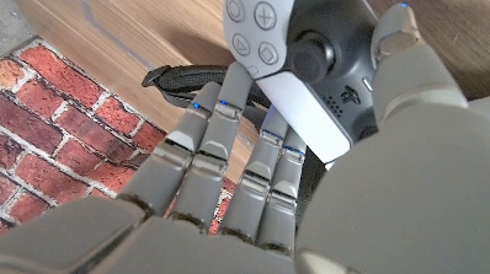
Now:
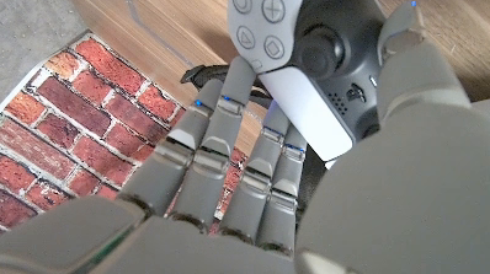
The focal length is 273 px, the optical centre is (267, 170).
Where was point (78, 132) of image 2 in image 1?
[22, 149]
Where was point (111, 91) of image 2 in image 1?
[63, 103]
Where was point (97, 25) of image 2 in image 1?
[48, 30]
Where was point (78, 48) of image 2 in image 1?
[23, 55]
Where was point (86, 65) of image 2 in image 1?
[34, 75]
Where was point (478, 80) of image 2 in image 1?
[482, 73]
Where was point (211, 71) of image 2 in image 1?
[177, 72]
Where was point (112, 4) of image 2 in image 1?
[63, 3]
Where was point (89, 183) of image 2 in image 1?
[34, 208]
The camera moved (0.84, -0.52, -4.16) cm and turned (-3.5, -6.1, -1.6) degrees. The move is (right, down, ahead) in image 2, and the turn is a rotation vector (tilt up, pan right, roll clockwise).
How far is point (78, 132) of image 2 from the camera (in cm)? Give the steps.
Match in image 1: (22, 149)
Lens distortion: small
With the camera's turn undone = (22, 149) rotated by (3.5, 6.1, 1.6) degrees = (69, 129)
Disparity in x = 69 − 78 = -9 px, too small to triangulate
Depth ≈ 71.2 cm
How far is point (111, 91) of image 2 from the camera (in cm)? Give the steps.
Match in image 1: (63, 103)
Lens distortion: small, but non-square pixels can throw off triangulation
Depth ≈ 73.6 cm
